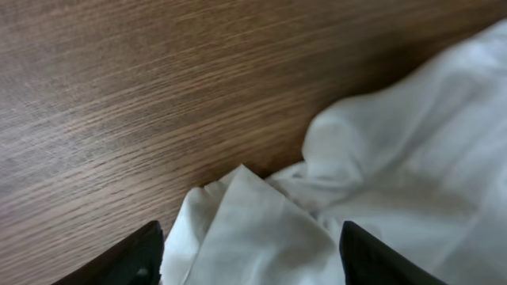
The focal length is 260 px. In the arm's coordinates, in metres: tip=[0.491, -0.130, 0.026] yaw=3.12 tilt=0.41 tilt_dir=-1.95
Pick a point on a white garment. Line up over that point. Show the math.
White garment: pixel (400, 172)
Where the gripper would land: (242, 207)
Error right in the image ≈ 0.087 m
Error up in the image ≈ 0.015 m
Image right, in the arm's axes = (cos(yaw), sin(yaw)) = (cos(3.12), sin(3.12)) = (-1.000, 0.022)
Image up, in the arm's axes = (-sin(yaw), cos(yaw)) = (-0.022, -1.000)
Move = error right × image right + error up × image up = 0.087 × (-1.000, 0.022) + 0.015 × (-0.022, -1.000) = (-0.087, -0.013) m
New position = tip + move = (0.491, -0.130) + (-0.087, -0.013) = (0.404, -0.143) m
Length of the move = √((-0.087)² + (-0.013)²) = 0.088 m
Lined up before moving (within 0.02 m)? 0.088 ≥ 0.02, so no
